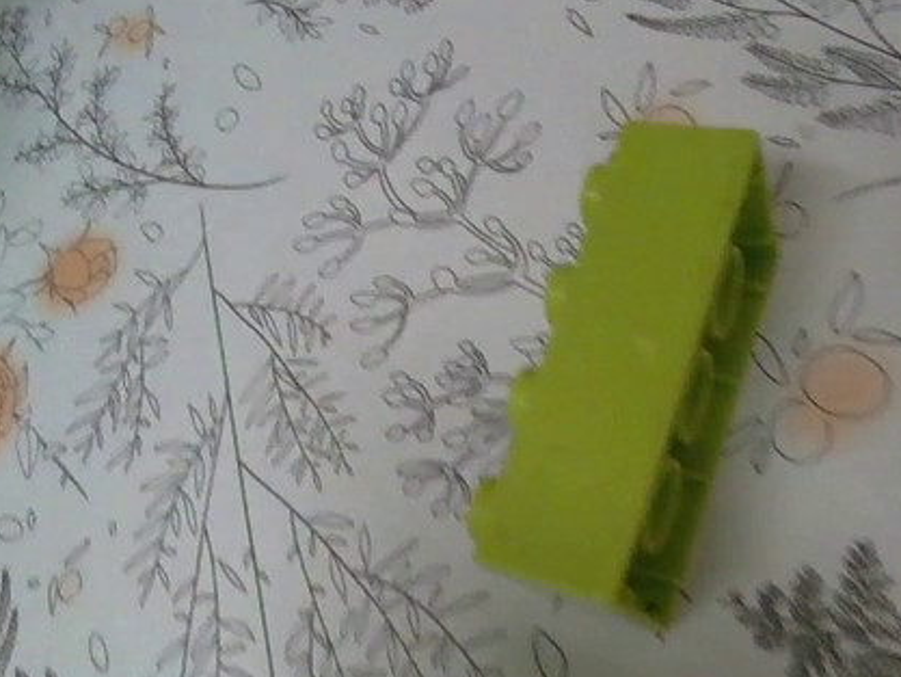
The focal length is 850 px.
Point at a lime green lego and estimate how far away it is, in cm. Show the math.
Location: (621, 416)
Edge pixels: (562, 592), (717, 128)
Span in pixels = sqrt((717 - 562)**2 + (592 - 128)**2) = 489 px
Actual span ~ 6.4 cm
Distance = focal length * actual span / span in pixels = 850 * 6.4 / 489 = 11.1 cm
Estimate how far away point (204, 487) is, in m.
0.161
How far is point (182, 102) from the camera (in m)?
0.197
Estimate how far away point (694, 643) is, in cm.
12.3
